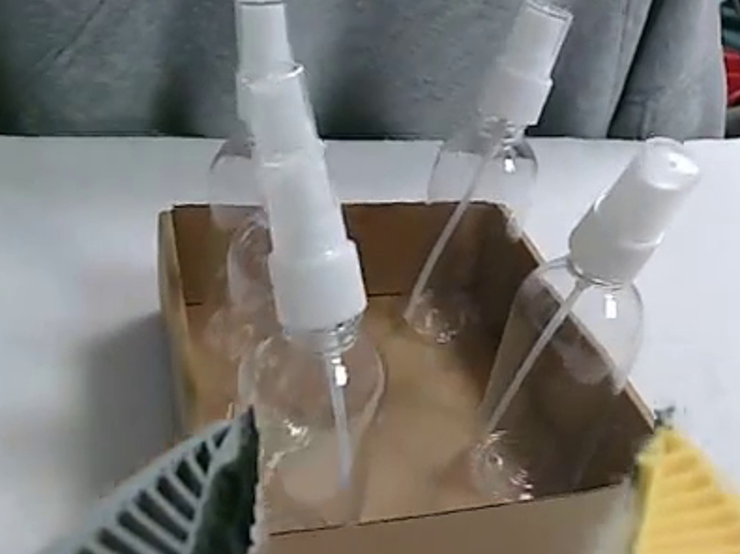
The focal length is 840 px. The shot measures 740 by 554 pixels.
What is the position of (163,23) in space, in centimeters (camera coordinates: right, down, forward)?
(-12.2, -15.0, 49.2)

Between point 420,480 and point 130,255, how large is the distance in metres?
0.18

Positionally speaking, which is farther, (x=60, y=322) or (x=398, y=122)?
(x=398, y=122)

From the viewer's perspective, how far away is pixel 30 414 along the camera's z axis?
333 mm

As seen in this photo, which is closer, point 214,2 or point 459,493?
point 459,493

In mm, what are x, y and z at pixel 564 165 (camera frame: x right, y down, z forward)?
(133, -76, 585)

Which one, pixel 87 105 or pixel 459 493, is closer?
pixel 459 493

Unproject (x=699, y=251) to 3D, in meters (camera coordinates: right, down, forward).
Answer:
(0.191, -0.015, 0.501)

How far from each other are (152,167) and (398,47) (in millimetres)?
182

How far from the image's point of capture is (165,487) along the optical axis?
102 millimetres

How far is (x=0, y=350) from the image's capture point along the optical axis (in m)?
0.36

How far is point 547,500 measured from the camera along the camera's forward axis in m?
0.30

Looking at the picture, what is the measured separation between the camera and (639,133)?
62.1 centimetres

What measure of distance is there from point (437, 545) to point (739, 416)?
0.602 feet

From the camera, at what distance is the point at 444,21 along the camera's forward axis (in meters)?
0.54

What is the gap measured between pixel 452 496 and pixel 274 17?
0.21 meters

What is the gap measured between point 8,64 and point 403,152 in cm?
25.8

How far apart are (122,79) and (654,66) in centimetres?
35.8

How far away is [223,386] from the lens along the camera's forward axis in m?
0.37

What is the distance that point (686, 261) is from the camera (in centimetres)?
49.2

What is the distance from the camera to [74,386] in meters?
0.35
